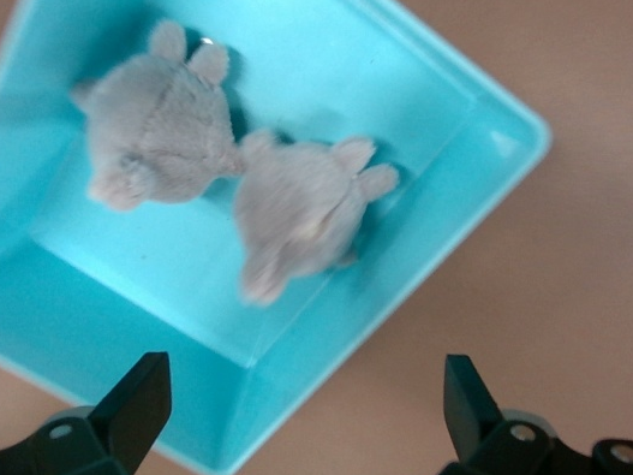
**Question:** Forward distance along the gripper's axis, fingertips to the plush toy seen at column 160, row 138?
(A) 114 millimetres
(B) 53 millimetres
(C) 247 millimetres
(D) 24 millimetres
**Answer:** (A) 114 millimetres

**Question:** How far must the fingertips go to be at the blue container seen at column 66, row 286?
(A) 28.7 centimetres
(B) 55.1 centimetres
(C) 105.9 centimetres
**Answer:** (A) 28.7 centimetres

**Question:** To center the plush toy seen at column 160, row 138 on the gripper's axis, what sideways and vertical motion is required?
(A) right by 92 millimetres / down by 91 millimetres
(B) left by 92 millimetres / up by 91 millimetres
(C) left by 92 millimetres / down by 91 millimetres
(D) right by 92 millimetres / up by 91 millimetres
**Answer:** (B) left by 92 millimetres / up by 91 millimetres

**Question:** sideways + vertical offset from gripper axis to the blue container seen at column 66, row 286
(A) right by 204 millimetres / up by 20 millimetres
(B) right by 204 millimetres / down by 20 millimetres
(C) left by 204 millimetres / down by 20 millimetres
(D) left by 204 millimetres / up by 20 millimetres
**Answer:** (C) left by 204 millimetres / down by 20 millimetres

